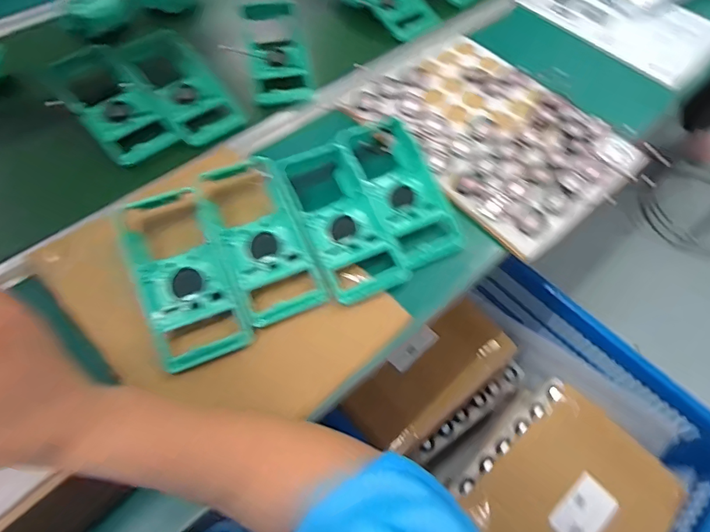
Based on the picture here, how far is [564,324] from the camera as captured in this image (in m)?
0.888

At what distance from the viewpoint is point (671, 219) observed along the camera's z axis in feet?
4.774

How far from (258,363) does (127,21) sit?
628 mm

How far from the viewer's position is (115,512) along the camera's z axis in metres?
0.378

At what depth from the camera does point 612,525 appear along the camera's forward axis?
2.281 ft

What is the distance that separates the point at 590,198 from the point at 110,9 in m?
0.766

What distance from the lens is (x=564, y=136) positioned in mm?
585

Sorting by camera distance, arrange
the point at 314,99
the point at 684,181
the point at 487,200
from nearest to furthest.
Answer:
the point at 487,200
the point at 314,99
the point at 684,181

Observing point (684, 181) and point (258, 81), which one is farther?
point (684, 181)

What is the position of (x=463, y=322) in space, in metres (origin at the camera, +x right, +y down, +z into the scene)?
(0.205, 0.105, 0.851)

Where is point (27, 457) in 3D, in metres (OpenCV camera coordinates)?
(-0.165, 0.097, 0.239)

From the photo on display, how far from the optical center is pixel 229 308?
1.471 ft

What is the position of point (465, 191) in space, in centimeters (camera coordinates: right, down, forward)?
(13.1, -8.8, 53.6)

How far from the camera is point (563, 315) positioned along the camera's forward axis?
2.905 ft

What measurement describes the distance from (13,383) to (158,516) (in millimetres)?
215

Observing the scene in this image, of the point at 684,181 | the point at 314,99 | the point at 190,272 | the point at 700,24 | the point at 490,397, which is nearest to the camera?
the point at 190,272

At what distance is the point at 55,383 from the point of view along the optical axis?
234mm

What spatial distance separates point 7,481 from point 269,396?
0.669 ft

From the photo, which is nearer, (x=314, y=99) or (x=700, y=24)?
(x=314, y=99)

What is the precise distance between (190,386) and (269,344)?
8.0cm

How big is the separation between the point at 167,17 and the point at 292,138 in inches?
14.91

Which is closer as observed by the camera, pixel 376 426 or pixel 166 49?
pixel 166 49

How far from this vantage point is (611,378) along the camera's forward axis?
86.7 centimetres
